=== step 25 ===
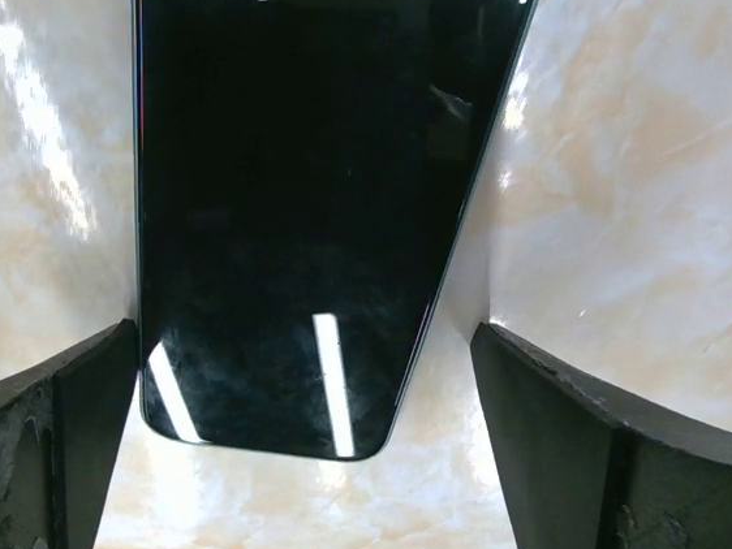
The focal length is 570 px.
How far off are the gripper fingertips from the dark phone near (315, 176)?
0.046 metres

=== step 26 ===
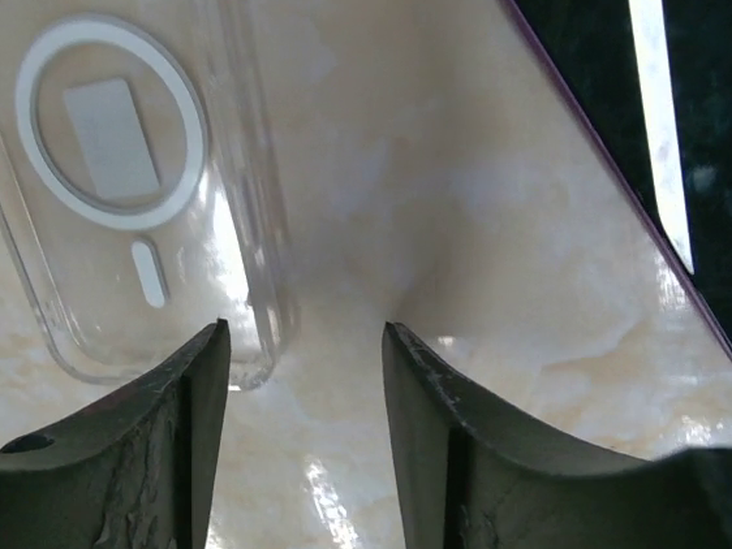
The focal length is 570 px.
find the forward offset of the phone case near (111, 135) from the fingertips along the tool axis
0.041 metres

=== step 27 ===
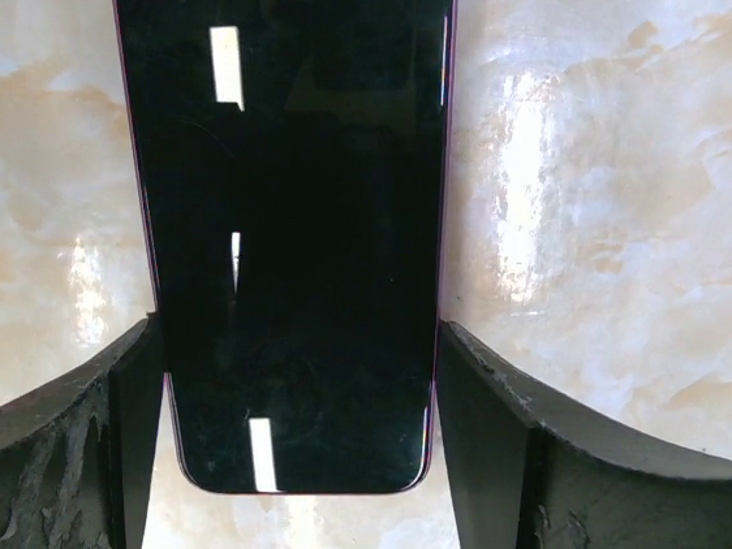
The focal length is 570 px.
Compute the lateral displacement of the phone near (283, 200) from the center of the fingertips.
left 0.005 metres

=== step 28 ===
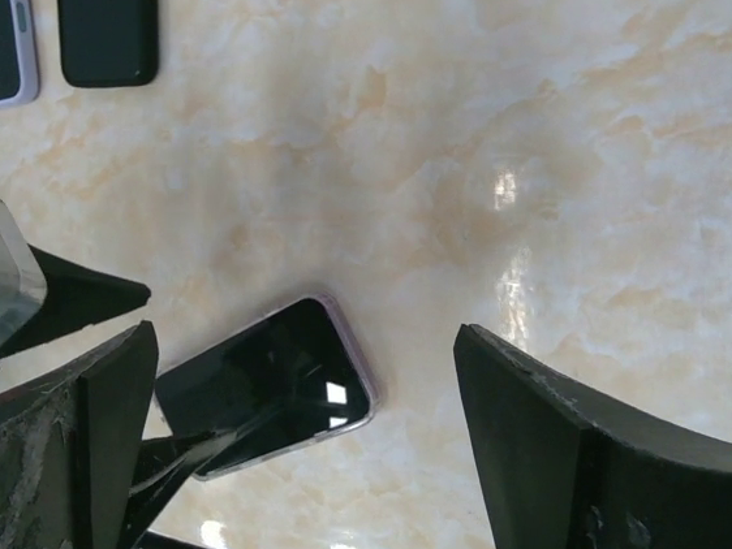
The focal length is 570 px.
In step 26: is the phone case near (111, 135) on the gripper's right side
no

